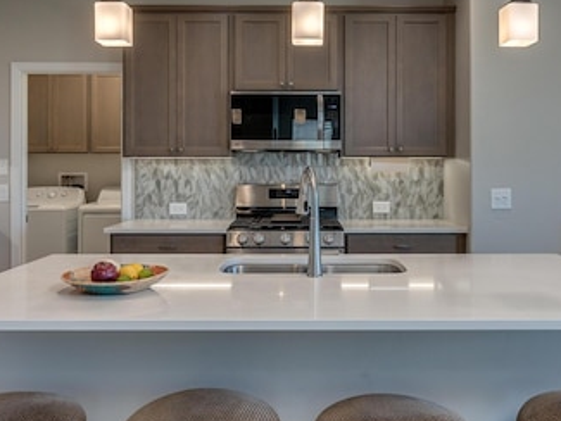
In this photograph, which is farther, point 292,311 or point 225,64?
point 225,64

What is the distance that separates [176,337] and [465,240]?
241 cm

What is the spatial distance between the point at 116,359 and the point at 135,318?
0.37m

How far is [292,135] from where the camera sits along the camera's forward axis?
4.01m

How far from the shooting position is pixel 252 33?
4.03 metres

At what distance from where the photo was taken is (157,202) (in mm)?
4467

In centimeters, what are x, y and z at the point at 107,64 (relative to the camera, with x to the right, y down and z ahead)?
(-129, -110, 438)

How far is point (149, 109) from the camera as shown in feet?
13.4

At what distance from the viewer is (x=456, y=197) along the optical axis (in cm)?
397

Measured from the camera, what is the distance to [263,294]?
1870 millimetres

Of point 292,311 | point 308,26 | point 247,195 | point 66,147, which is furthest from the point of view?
point 66,147

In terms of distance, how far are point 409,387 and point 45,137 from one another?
5109 millimetres

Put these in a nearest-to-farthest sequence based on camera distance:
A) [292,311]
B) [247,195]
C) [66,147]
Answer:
[292,311], [247,195], [66,147]

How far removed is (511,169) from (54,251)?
4037mm

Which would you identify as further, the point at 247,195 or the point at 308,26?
the point at 247,195

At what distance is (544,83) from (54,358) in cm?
312

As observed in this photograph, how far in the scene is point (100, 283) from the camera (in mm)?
1841

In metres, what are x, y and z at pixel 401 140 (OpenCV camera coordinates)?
(0.85, -0.49, 4.04)

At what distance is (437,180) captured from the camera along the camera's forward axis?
434 cm

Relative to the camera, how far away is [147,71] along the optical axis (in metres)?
4.07

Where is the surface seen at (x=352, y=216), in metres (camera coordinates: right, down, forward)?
(0.55, 0.04, 4.39)

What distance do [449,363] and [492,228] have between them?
1962 mm
